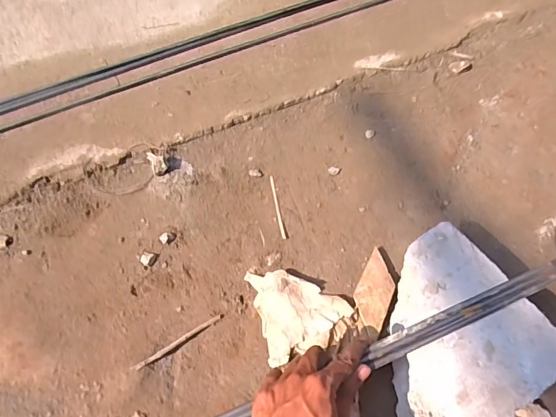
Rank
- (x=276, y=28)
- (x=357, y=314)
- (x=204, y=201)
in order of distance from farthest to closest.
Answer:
1. (x=276, y=28)
2. (x=204, y=201)
3. (x=357, y=314)

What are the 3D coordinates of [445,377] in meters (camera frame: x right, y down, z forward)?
(0.173, 0.174, 0.435)

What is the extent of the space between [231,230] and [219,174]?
9.9 cm

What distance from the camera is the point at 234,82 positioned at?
0.719 metres

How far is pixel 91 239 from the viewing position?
60.8 cm

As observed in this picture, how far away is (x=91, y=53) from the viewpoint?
0.762 metres

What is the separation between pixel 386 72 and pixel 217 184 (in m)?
0.353

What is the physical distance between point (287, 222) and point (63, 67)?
49.9cm

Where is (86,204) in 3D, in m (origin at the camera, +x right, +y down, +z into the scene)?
(-0.287, -0.006, 0.635)

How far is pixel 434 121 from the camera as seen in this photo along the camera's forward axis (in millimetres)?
688

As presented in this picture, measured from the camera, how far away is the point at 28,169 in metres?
0.647

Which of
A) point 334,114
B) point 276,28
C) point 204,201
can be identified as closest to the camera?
point 204,201

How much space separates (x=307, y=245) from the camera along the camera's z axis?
587mm

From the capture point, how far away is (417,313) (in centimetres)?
49.1

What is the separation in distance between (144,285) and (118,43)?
0.463 meters

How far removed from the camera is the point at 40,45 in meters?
0.778

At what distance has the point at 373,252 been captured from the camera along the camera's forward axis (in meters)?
0.569

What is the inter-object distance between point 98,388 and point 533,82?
0.808m

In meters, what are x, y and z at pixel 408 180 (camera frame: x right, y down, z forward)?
(0.195, -0.042, 0.634)

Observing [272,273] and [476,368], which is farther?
[272,273]

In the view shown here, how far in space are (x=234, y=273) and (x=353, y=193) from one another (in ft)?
0.685

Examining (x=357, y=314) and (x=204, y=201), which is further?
(x=204, y=201)

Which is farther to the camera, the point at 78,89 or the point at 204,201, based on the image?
the point at 78,89
